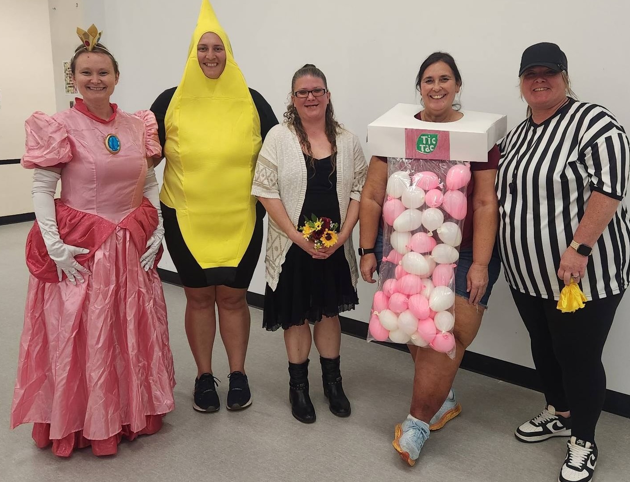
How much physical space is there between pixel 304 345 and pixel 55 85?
3.60 meters

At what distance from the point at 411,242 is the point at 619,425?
4.25 feet

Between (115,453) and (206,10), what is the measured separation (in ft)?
5.88

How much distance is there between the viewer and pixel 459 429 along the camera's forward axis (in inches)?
92.3

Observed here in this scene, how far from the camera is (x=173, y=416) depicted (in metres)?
2.49

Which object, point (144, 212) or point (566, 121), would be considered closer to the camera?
point (566, 121)

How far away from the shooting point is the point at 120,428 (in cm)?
219

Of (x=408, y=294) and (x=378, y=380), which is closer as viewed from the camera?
(x=408, y=294)

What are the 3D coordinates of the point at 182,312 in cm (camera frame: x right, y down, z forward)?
(-89, 48, 382)

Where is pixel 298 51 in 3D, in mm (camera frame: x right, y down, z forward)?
(-97, -1132, 3320)

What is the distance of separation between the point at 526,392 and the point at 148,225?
1.89 metres

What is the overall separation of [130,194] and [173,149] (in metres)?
0.26

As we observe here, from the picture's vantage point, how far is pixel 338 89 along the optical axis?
3.17 meters

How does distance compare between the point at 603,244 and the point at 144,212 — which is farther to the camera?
the point at 144,212

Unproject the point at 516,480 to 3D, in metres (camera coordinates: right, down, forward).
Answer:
(0.72, 0.86, 2.01)

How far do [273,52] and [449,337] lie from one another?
88.2 inches

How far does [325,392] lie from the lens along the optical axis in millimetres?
2564

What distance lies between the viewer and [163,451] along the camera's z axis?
87.6 inches

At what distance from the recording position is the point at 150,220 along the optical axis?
2257mm

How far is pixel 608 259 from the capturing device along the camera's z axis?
1851mm

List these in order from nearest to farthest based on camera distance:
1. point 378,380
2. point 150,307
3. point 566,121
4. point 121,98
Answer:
1. point 566,121
2. point 150,307
3. point 378,380
4. point 121,98

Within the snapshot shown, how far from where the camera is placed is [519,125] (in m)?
2.05

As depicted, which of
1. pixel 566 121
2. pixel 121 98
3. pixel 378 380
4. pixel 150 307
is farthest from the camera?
pixel 121 98
